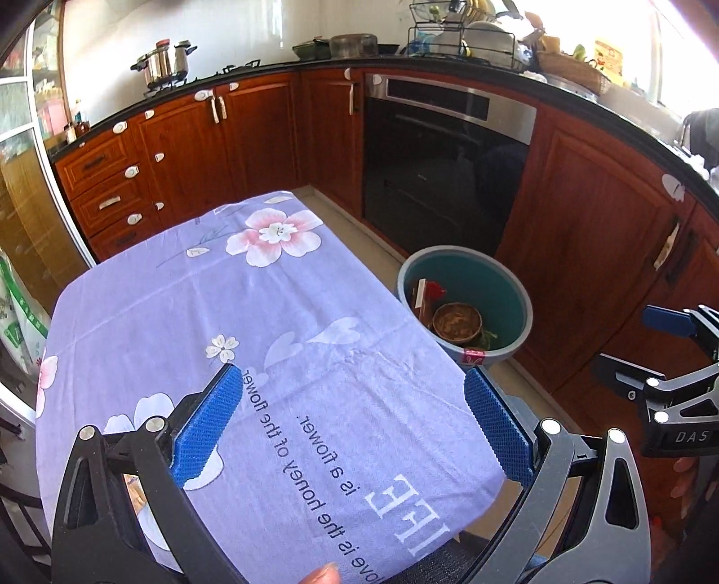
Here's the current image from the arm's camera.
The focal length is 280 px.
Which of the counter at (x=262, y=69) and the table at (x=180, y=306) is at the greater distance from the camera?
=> The counter
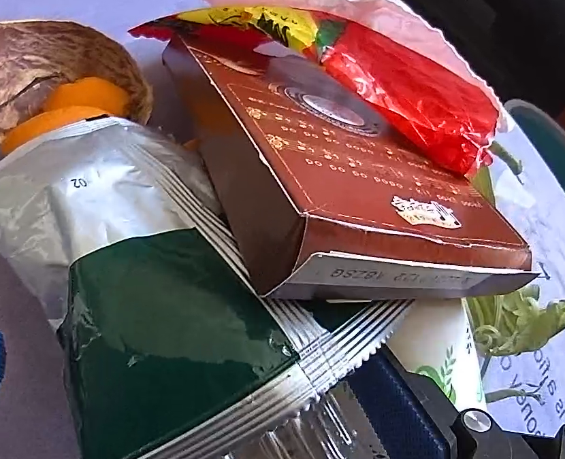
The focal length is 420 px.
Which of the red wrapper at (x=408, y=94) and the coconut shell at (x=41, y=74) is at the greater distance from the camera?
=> The coconut shell
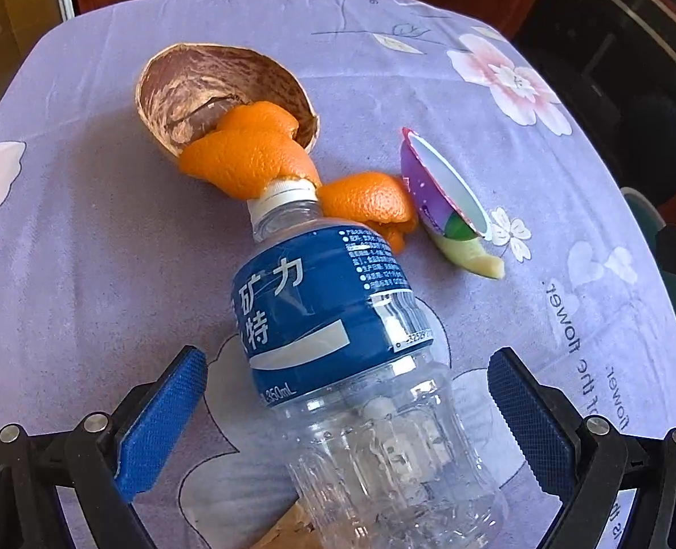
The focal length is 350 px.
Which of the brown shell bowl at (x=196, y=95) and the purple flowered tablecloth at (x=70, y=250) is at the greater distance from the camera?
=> The brown shell bowl
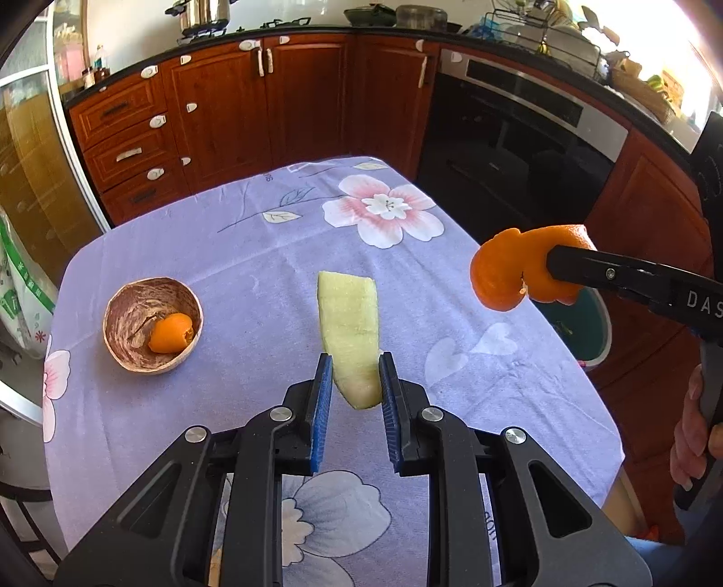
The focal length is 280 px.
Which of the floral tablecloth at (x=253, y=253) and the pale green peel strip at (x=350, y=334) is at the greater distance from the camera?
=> The floral tablecloth
